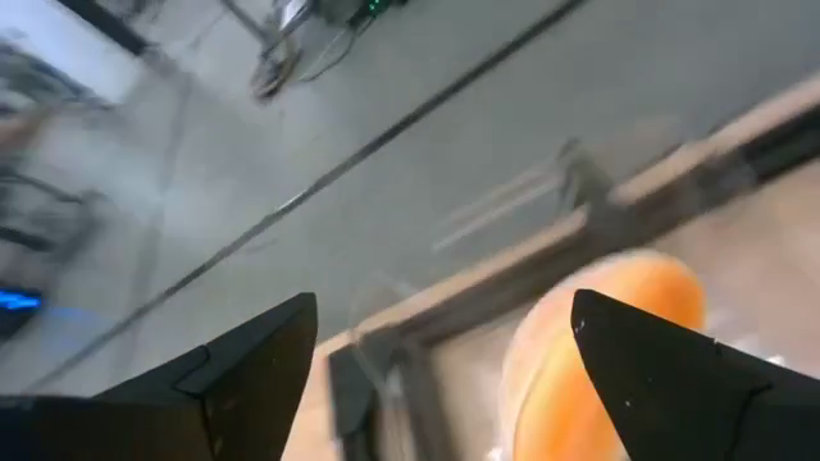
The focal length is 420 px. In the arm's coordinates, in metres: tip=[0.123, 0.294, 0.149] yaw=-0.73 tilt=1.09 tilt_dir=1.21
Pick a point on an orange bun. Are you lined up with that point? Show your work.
Orange bun: pixel (556, 424)
Spot straight below the gripper: (572, 390)
Gap right in the image ≈ -0.011 m
Gap up in the image ≈ -0.011 m
Image right, in the arm's axes = (cos(yaw), sin(yaw)) = (cos(-0.73), sin(-0.73)) = (0.745, -0.667)
Image up, in the arm's axes = (-sin(yaw), cos(yaw)) = (0.667, 0.745)
Move = gap right · image right + gap up · image up = -0.011 · (0.745, -0.667) + (-0.011) · (0.667, 0.745) = (-0.016, -0.001) m
Goal = tip + move = (0.123, 0.294) + (-0.016, -0.001) = (0.107, 0.293) m
Distance to move = √((-0.016)² + (-0.001)²) = 0.016 m
Lined up (within 0.02 m)? 0.016 < 0.02, so yes
